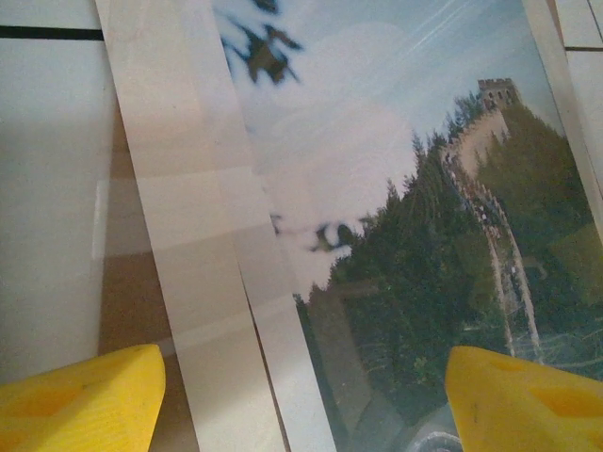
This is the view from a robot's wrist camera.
Along the approach axis only, how far from the fingertips to the pale sky? Reply in plain English. Moving straight along its axis, the tool tip reaches the level of the pale sky after 12.8 cm.
My fingers vs the pale sky: how far apart, left to right? Reply in plain English. The left/right gap between the gripper fingers and the pale sky measures 3.9 cm to the right.
In the gripper's own coordinates, how far up or down is the pale sky from its approach axis? Reply in plain English. The vertical component of the pale sky's offset from the gripper axis, in the wrist image, is 6.3 cm up.
